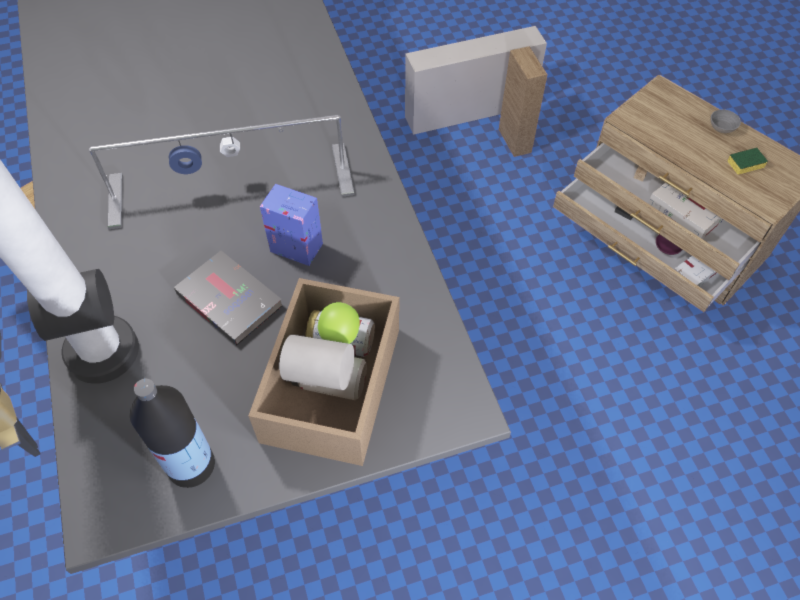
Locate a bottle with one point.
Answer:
(171,433)

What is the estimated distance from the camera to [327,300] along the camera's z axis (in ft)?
4.992

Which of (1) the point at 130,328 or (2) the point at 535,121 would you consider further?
(2) the point at 535,121

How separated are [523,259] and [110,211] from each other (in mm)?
1523

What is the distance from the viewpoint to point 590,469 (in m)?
2.347

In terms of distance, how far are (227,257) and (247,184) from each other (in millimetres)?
231

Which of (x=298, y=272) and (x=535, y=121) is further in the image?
(x=535, y=121)

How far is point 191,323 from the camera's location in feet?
5.187

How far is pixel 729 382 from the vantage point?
251.2 cm

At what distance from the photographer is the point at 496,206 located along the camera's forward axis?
292.1 cm

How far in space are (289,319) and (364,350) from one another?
15.8 cm

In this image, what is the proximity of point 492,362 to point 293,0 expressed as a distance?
127.2cm

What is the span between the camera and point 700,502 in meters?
2.292

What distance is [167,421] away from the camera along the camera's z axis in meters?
1.192

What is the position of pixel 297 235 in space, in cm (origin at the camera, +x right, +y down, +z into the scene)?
(-21.1, -13.3, 158.2)

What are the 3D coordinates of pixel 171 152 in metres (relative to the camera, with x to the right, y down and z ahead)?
(-0.492, -0.318, 1.657)

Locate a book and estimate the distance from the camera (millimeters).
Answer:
(228, 297), 1587 millimeters

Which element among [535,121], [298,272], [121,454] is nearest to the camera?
[121,454]

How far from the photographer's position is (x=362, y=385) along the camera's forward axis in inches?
57.96
